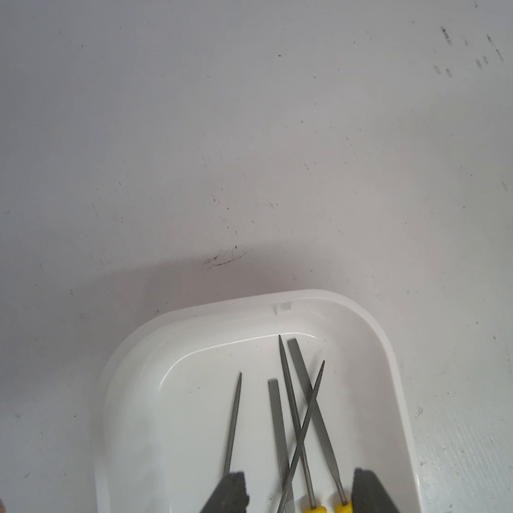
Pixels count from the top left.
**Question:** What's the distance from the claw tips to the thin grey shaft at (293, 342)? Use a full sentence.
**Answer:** The thin grey shaft at (293, 342) is located 0.159m from the end effector's fingertips.

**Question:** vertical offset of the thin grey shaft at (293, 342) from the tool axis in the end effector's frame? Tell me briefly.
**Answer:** Go 0.060m down.

